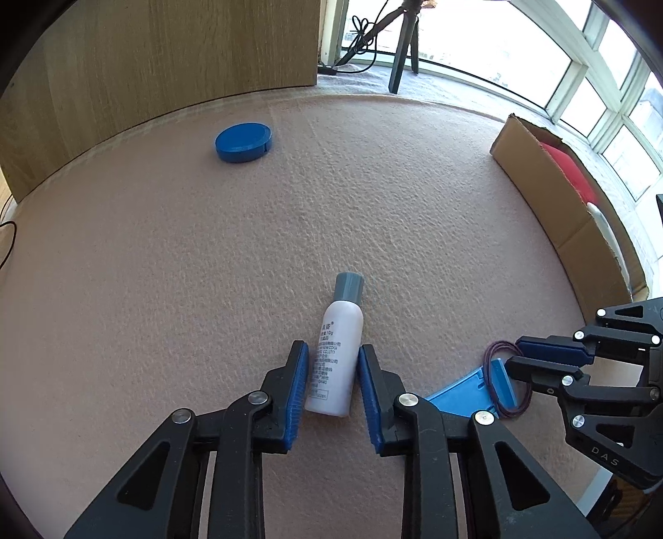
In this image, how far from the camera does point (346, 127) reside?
0.216 metres

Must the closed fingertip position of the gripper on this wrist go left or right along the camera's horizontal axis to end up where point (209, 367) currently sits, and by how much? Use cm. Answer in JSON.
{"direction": "left", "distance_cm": 6.3}

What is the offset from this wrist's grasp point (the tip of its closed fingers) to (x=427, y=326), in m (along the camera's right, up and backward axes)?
(0.055, 0.009, -0.007)

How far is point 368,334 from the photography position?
13.2 centimetres

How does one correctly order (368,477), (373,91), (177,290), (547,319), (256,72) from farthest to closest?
(373,91) > (256,72) > (547,319) > (177,290) > (368,477)

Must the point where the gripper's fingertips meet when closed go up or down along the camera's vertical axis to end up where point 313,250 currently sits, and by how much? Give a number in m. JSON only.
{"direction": "up", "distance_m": 0.054}

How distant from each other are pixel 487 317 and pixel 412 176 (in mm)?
128

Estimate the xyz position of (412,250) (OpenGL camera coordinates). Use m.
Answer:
(0.052, 0.021, -0.159)

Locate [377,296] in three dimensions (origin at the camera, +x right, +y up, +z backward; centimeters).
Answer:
(2.5, -0.8, -14.2)

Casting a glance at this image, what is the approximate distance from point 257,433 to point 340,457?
0.200 feet

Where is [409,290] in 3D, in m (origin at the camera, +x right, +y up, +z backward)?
(0.045, -0.005, -0.146)

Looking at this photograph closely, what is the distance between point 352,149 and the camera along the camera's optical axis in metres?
0.200

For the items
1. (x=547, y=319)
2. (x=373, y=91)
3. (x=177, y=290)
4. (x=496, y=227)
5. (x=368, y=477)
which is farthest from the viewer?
(x=373, y=91)

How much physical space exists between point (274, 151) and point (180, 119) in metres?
0.153

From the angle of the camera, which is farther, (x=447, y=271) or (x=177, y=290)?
(x=447, y=271)

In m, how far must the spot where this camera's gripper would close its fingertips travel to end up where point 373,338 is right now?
0.023

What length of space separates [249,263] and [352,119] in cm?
19.2

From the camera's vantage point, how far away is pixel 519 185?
0.212 m

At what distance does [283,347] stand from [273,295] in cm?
2.9

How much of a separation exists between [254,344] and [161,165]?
7.32 inches

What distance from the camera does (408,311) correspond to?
14.0cm

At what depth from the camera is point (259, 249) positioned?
147 millimetres

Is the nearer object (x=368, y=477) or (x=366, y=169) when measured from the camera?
(x=368, y=477)

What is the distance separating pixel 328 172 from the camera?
0.182m

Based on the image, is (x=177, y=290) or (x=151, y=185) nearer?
(x=177, y=290)

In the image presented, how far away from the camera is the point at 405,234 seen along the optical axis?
16.4 cm

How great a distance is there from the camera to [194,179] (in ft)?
0.551
